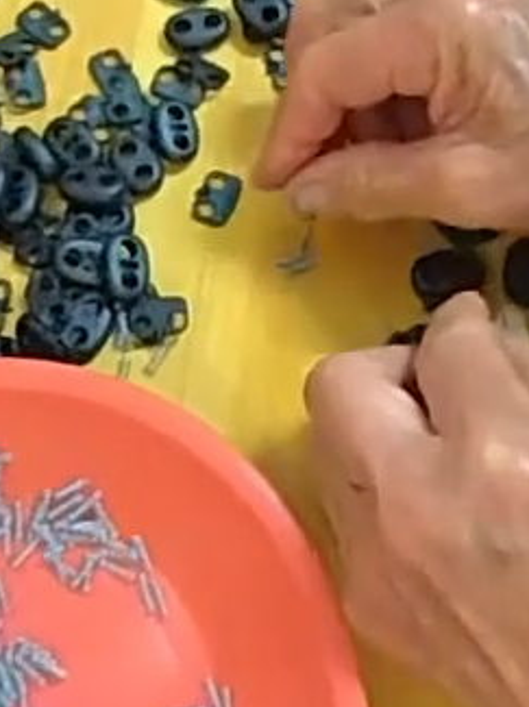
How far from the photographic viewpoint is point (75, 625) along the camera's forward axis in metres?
0.36

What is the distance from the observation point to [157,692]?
0.36m

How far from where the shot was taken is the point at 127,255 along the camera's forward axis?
1.259ft

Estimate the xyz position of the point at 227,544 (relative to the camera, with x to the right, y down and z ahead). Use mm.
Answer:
(-10, 52, 358)

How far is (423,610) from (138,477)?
0.308 ft

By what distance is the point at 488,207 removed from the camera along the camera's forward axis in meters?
0.33

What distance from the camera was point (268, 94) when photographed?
0.41 meters

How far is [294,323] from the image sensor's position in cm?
38.8

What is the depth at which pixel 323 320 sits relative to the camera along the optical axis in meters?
0.39

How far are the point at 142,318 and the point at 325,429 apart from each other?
3.15 inches

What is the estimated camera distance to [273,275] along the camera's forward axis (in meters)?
0.39

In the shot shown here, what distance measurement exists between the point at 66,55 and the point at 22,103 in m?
0.02

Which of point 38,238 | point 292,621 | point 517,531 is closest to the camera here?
point 517,531

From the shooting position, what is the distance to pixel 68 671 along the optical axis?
35.5 cm

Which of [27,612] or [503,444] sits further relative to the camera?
[27,612]

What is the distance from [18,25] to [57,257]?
8.9cm

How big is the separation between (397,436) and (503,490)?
1.33 inches

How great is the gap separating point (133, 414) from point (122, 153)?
0.310 feet

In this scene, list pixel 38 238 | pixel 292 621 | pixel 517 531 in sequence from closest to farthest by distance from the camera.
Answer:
pixel 517 531, pixel 292 621, pixel 38 238

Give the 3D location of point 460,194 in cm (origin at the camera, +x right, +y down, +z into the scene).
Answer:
(5.2, -4.2, 33.3)

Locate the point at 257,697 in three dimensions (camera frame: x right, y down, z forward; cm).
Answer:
(-0.2, 9.1, 35.1)

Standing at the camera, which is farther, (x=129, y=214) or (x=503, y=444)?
(x=129, y=214)

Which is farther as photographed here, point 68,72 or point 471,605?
point 68,72
